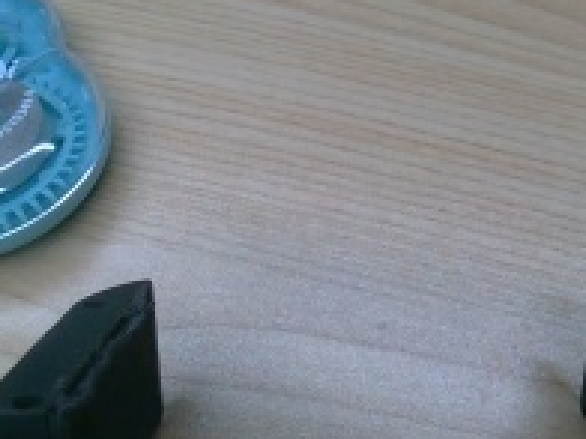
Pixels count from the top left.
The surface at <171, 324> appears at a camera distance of 11.4 centimeters.
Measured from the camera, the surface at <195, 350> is 11.1 centimeters away.
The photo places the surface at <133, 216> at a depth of 12.7 centimeters.
